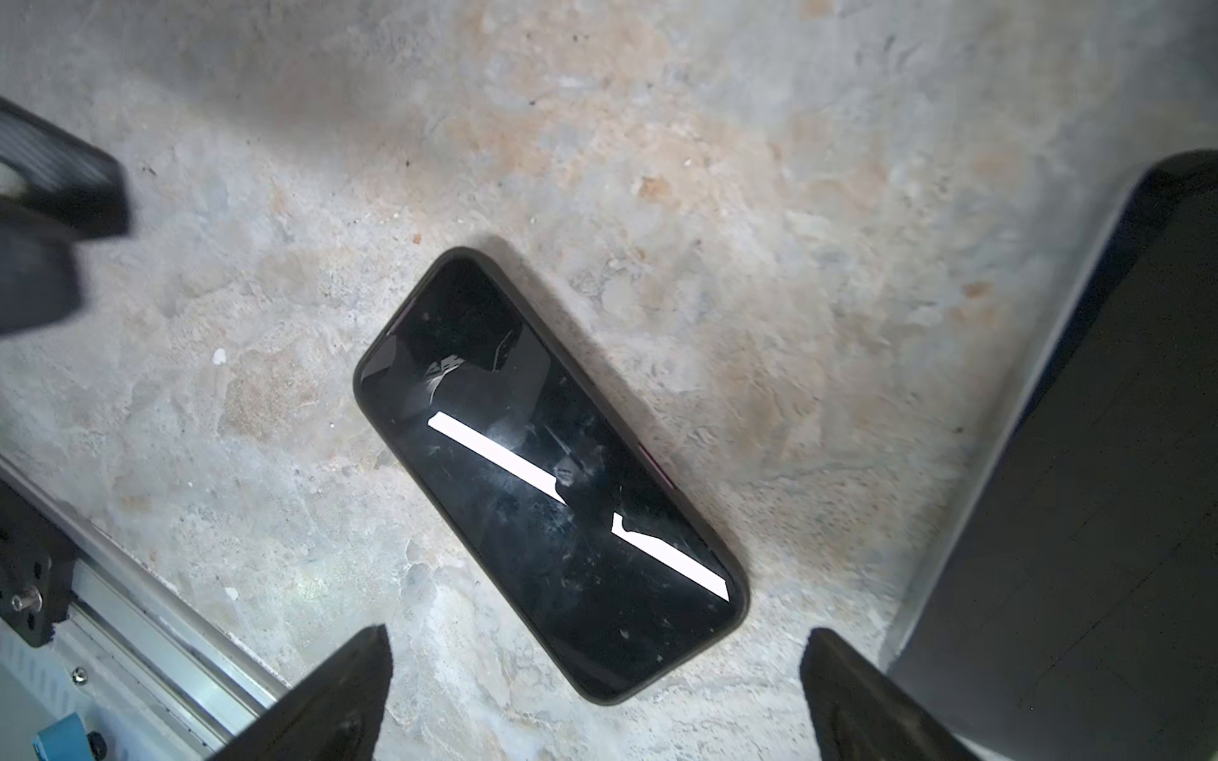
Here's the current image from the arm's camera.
Query: What is the maximum extent of the black phone?
Result: ~15 centimeters
